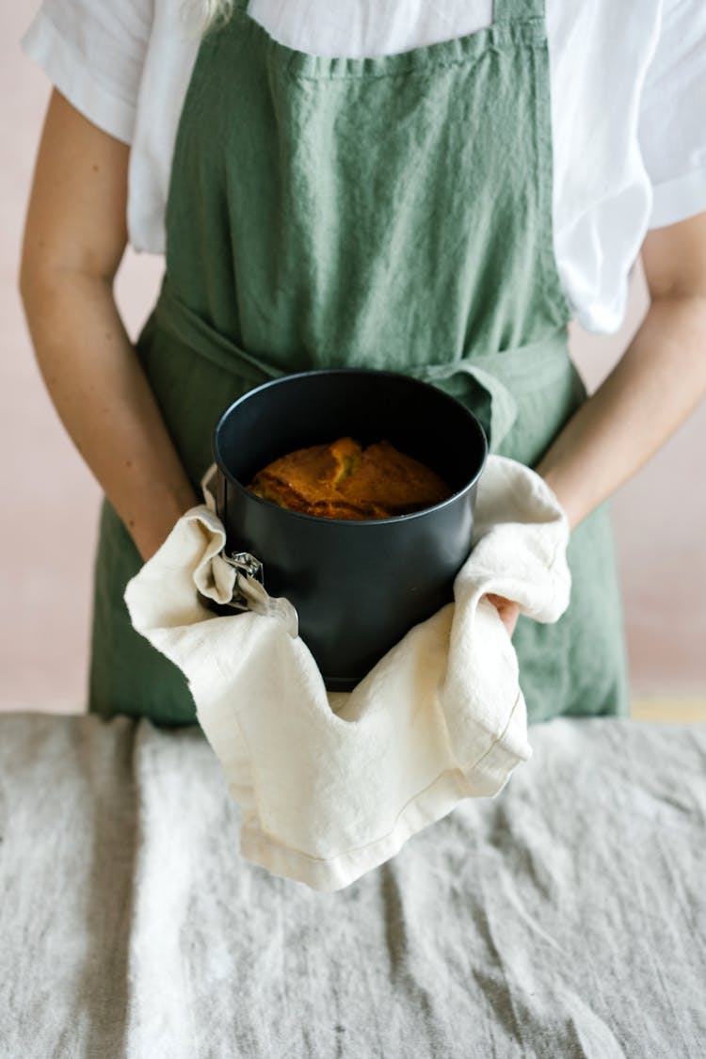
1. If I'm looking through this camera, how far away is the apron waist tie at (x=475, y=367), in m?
I'd say 1.174 meters.
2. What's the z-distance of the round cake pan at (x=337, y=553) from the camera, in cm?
Its depth is about 91.9 centimeters.
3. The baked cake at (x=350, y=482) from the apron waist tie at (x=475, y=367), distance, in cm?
Best guess: 21.5 centimeters.
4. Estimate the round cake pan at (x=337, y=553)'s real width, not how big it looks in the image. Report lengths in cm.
I'd say 18.5 centimeters.
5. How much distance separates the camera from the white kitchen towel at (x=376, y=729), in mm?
It's roughly 958 millimeters from the lens.
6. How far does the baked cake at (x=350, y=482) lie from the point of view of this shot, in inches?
Maybe 39.4 inches.
